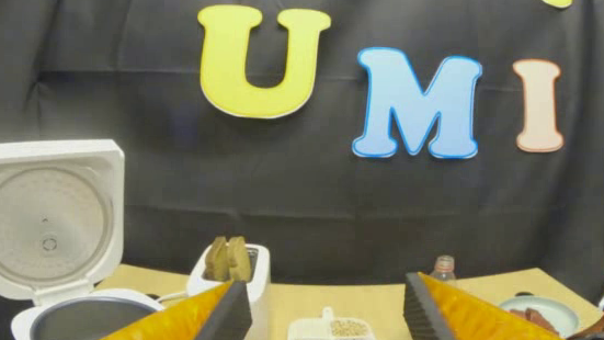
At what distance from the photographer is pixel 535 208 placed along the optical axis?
0.921 meters

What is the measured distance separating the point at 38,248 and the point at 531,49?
50.61 inches

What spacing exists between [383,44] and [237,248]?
2.296 feet

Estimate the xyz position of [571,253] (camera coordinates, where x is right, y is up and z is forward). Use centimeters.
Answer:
(79.2, -31.4, 79.2)

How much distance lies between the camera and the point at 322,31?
885 millimetres

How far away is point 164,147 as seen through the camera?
922 millimetres

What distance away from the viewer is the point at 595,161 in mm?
717

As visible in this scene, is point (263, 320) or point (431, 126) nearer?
point (263, 320)

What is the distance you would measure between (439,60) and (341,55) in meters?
0.278

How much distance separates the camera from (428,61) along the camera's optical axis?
34.76 inches

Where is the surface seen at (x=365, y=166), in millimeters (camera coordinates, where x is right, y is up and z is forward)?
(173, 10, 943)

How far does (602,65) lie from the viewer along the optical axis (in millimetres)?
674

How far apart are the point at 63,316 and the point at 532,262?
1.267 metres

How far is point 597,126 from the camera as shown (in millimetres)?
704

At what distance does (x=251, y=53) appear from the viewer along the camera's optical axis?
903mm

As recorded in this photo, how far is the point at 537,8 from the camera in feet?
2.647

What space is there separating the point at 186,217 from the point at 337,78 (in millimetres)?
613

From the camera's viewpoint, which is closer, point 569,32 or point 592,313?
point 592,313

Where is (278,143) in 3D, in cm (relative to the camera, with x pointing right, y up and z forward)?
(-6.2, 8.1, 93.4)

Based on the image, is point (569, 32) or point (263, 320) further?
point (569, 32)

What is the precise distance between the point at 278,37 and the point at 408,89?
1.286 feet
